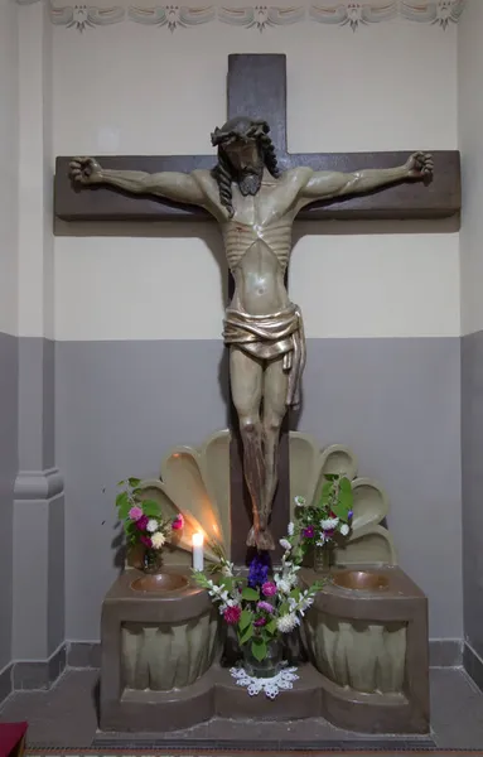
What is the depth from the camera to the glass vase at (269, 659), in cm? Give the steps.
Opposite edges: (242, 657), (282, 657)
True size parallel to the image plane: about 13.2 cm
Apparent size = 282 - 242 = 40 px
Focal length: about 620 px
Distance from the camera = focal length * true size / apparent size = 620 * 13.2 / 40 = 204.6 cm
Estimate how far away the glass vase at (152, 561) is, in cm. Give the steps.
Opposite edges: (151, 549), (151, 574)
True size parallel to the image plane: about 9.2 cm
Apparent size = 574 - 549 = 25 px
Distance from the camera = focal length * true size / apparent size = 620 * 9.2 / 25 = 228.2 cm
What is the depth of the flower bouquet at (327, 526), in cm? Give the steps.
Opposite edges: (333, 474), (329, 564)
True size parallel to the image plane: about 32.4 cm
Apparent size = sqrt((333 - 329)^2 + (564 - 474)^2) = 90 px
Distance from the camera = focal length * true size / apparent size = 620 * 32.4 / 90 = 223.2 cm
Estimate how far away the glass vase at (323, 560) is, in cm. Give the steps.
Opposite edges: (326, 544), (326, 572)
True size parallel to the image plane: about 10.1 cm
Apparent size = 572 - 544 = 28 px
Distance from the camera = focal length * true size / apparent size = 620 * 10.1 / 28 = 223.6 cm
